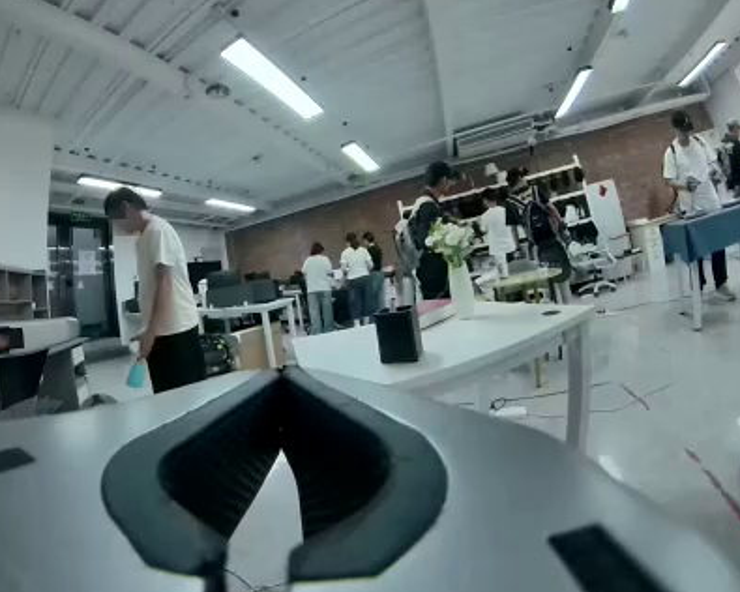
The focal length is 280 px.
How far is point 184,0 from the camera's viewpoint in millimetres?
911

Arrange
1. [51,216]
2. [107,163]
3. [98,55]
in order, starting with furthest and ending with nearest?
[51,216] → [107,163] → [98,55]

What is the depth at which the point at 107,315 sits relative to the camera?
3757 mm

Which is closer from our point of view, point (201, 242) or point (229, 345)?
point (229, 345)

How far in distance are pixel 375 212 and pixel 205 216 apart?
3253 millimetres

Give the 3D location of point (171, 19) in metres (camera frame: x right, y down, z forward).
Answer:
(-1.227, -1.861, 1.001)

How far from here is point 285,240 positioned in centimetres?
530.7

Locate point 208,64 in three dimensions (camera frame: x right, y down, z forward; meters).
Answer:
(-1.232, -1.904, 1.562)

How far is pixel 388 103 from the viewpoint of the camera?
305.7cm

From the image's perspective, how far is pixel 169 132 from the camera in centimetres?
224.7

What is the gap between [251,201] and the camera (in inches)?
189.91

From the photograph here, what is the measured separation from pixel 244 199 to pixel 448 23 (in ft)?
14.130

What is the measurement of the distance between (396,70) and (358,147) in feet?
3.613

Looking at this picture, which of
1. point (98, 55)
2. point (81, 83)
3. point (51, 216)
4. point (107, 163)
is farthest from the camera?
point (51, 216)

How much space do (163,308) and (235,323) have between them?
9.249ft

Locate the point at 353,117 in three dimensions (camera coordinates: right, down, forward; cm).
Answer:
(-10.4, -223.8, 316.5)

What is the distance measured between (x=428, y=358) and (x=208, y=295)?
125.02 inches

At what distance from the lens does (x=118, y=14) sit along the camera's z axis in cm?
74.4

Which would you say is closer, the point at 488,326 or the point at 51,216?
the point at 488,326

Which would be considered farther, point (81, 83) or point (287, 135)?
point (287, 135)

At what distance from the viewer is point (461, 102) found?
3334 millimetres

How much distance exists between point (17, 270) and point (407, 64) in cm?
389.1

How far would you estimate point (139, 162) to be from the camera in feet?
8.495
